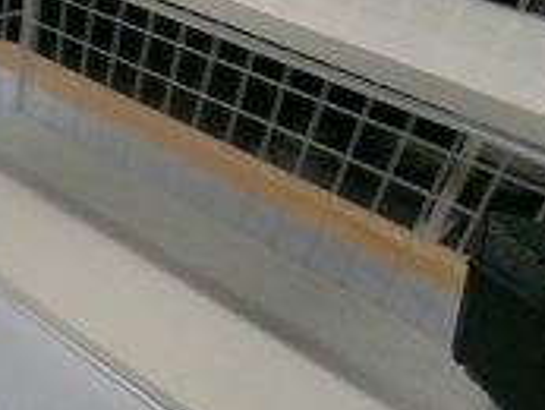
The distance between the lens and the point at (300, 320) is 405 millimeters.
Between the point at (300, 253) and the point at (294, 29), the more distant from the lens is the point at (300, 253).
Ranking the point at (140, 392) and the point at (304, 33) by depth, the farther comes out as the point at (140, 392).
